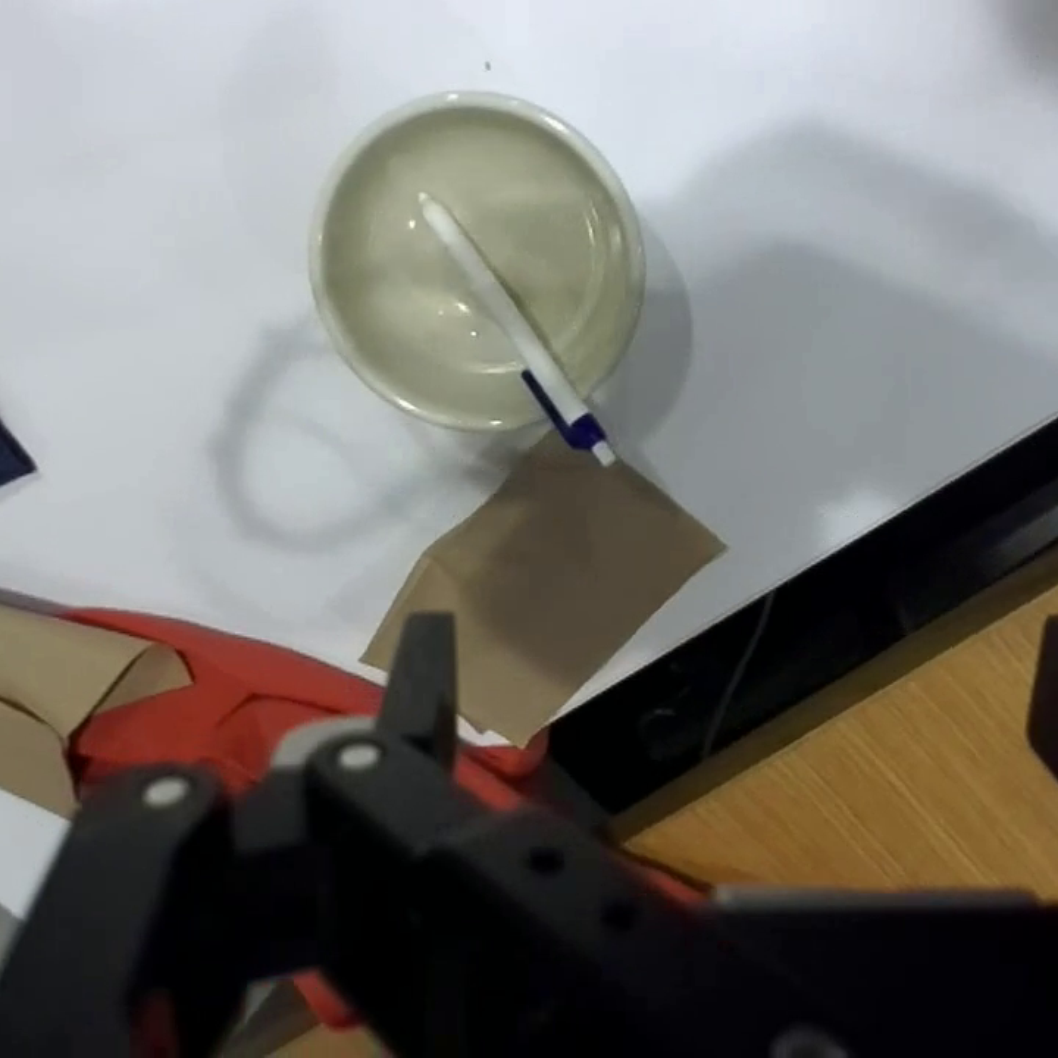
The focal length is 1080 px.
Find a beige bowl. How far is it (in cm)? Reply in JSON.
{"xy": [479, 149], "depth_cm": 44.1}
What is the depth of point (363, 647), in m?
0.588
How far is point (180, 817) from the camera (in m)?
0.103
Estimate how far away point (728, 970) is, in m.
0.076
